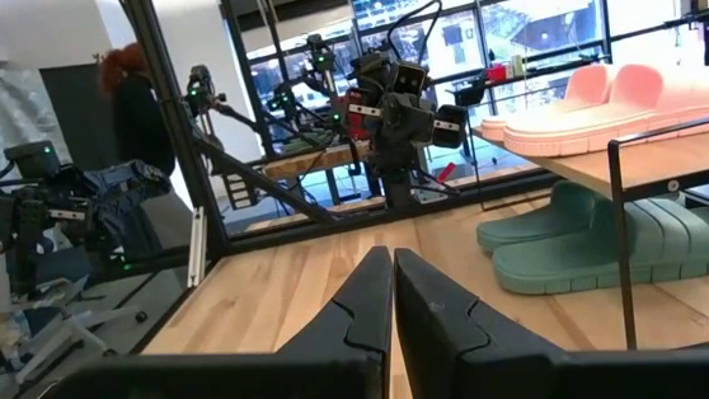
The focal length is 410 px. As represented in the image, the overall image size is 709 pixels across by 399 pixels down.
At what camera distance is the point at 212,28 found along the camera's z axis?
334.2 cm

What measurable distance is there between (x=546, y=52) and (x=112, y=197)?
390.0 centimetres

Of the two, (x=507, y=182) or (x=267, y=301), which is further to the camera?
(x=507, y=182)

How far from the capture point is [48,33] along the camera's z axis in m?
3.212

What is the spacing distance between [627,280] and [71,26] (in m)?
4.003

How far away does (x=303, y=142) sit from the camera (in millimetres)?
1951

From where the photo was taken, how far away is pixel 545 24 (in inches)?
145.26

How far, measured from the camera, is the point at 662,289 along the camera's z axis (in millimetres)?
397

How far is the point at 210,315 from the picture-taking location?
579mm

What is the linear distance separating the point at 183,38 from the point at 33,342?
241.1cm

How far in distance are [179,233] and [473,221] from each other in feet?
1.976

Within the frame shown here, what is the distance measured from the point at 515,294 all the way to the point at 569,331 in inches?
3.27

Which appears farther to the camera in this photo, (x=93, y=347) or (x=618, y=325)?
(x=93, y=347)

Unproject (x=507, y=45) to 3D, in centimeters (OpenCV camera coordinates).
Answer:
(141.7, -142.9, 378.2)

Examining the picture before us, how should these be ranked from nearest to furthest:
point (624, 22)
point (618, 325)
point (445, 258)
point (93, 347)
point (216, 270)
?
point (618, 325) → point (445, 258) → point (216, 270) → point (93, 347) → point (624, 22)

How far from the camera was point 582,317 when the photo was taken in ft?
1.271

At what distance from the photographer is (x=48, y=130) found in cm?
303.2

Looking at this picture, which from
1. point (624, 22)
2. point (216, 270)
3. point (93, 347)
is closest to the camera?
point (216, 270)

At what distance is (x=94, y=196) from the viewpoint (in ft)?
2.824

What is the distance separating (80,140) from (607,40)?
175.14 inches

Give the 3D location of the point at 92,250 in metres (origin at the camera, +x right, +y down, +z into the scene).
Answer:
(-0.520, 0.102, 0.830)

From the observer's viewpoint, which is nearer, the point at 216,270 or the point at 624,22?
the point at 216,270

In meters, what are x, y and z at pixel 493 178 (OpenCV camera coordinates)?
(0.264, -0.040, 0.782)
